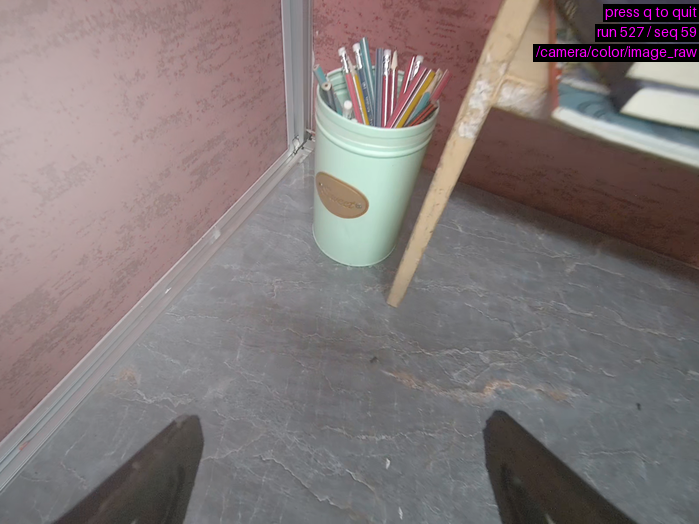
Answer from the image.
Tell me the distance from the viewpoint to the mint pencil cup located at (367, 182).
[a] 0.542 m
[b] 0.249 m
b
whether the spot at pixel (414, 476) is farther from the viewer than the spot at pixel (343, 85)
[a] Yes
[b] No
b
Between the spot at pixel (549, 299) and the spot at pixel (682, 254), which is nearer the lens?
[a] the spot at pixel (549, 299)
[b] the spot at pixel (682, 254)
a
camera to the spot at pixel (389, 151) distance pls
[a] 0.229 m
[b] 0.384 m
a
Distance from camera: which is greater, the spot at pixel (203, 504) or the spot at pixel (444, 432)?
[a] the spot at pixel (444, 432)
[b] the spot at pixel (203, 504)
a
